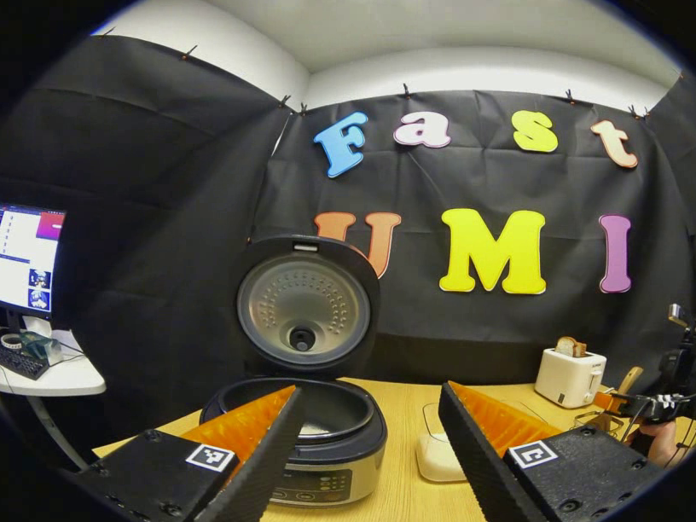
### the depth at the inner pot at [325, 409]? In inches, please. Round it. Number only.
14

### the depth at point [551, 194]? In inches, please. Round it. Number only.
26

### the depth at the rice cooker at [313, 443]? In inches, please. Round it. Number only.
8

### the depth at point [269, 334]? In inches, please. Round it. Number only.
15

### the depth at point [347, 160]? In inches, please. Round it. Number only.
39

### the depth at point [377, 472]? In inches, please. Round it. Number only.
8

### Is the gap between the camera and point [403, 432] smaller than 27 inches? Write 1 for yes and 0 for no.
1

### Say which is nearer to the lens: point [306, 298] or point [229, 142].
point [306, 298]

